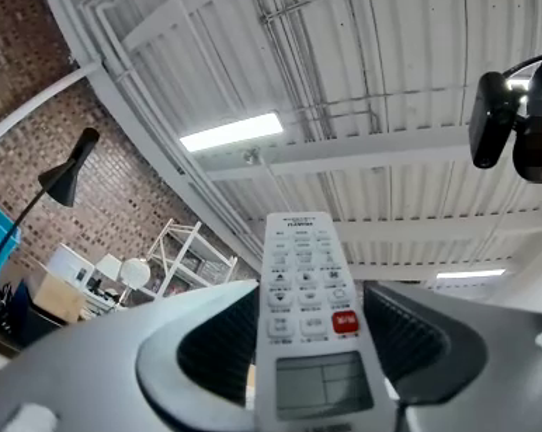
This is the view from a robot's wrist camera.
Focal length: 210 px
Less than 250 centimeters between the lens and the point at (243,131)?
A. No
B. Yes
B. Yes
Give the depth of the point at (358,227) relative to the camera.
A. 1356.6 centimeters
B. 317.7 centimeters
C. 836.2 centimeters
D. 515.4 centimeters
B. 317.7 centimeters
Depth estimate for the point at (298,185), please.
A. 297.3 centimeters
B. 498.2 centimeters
A. 297.3 centimeters
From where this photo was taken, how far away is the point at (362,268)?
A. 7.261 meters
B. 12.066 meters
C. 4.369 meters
C. 4.369 meters
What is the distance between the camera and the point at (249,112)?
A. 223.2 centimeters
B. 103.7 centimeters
A. 223.2 centimeters
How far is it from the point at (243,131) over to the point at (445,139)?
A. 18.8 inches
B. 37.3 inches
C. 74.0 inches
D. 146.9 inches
C. 74.0 inches
